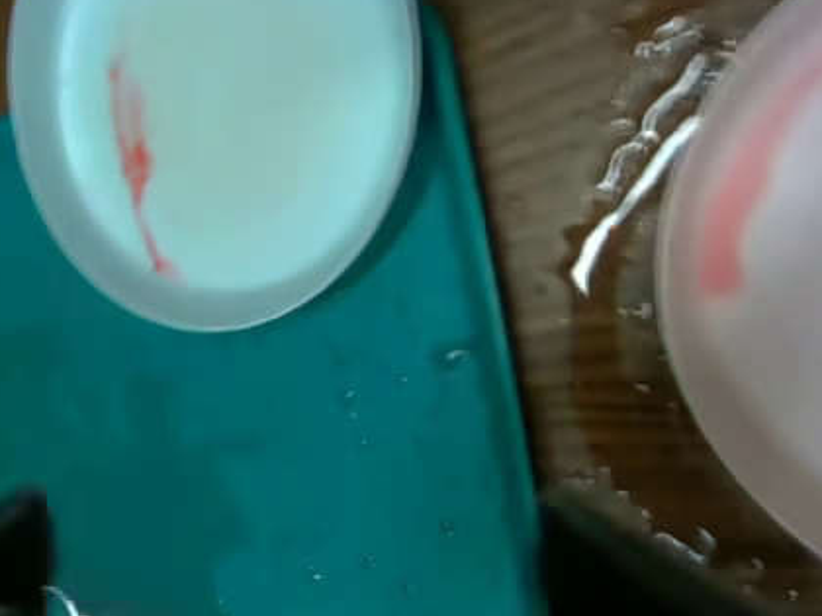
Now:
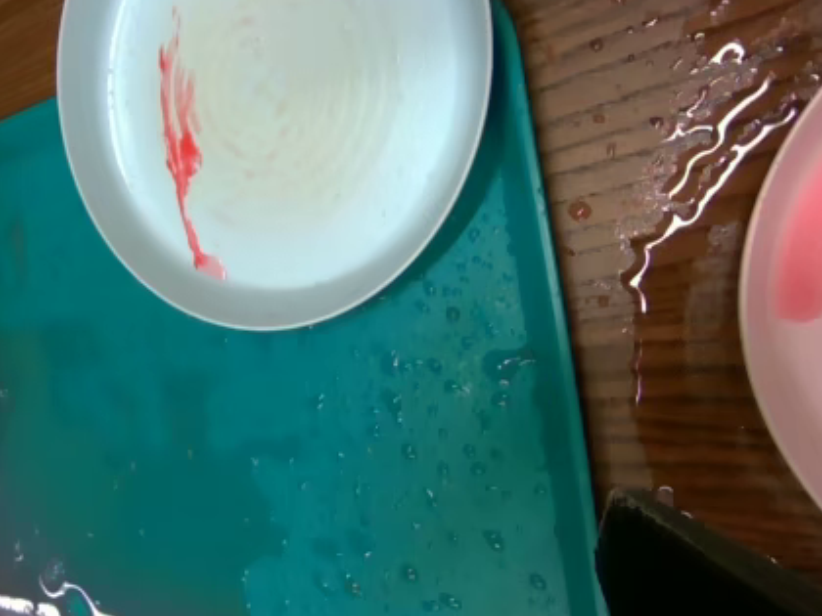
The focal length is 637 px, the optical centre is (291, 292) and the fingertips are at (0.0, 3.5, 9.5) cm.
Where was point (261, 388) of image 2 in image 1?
[221, 387]
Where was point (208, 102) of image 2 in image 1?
[158, 111]
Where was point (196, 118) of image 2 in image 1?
[148, 127]
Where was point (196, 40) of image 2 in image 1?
[144, 52]
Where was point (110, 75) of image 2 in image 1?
[62, 87]
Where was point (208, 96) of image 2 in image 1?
[158, 106]
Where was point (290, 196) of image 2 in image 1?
[241, 199]
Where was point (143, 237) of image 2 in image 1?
[101, 244]
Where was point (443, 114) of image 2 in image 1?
[380, 118]
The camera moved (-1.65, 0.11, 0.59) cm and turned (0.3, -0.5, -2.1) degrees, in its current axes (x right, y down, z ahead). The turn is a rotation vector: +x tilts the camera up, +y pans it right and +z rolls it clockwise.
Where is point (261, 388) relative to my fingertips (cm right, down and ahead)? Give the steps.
Same point in image 1: (221, 387)
Lens distortion: small
With the camera's turn undone = (221, 387) rotated by (-0.3, 0.5, 2.1) degrees = (223, 388)
Shift in x = 223 - 261 = -38 px
Pixels from centre = 223 - 291 = -68 px
Depth = (focal length × move right - pixels from centre × move ahead) / shift = (637 × (-1.65) - (-68) × 0.59) / (-38) = (-1051.05 - (-40.12)) / (-38) = -1010.93 / (-38) = 26.6 cm
Right of the camera = (x - centre x) × depth / focal length = (261 - 291) × 26.6 / 637 = -1.3 cm
Down from the camera = (y - centre y) × depth / focal length = (388 - 292) × 26.6 / 637 = 4.0 cm
From the fingertips = (right, down, depth) - fingertips = (-1.3, 4.0, 26.6) - (0.0, 3.5, 9.5) = (-1.3, 0.5, 17.1) cm
Between the fingers? no
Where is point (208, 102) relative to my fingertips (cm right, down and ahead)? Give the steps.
Same point in image 1: (158, 111)
Lens distortion: small
With the camera's turn undone = (158, 111) rotated by (-0.3, 0.5, 2.1) degrees = (171, 110)
Shift in x = 171 - 208 = -37 px
Pixels from centre = 171 - 291 = -120 px
Depth = (focal length × move right - pixels from centre × move ahead) / shift = (637 × (-1.65) - (-120) × 0.59) / (-37) = (-1051.05 - (-70.8)) / (-37) = -980.25 / (-37) = 26.5 cm
Right of the camera = (x - centre x) × depth / focal length = (208 - 291) × 26.5 / 637 = -3.5 cm
Down from the camera = (y - centre y) × depth / focal length = (102 - 292) × 26.5 / 637 = -7.9 cm
From the fingertips = (right, down, depth) - fingertips = (-3.5, -7.9, 26.5) - (0.0, 3.5, 9.5) = (-3.5, -11.4, 17.0) cm
Between the fingers? no
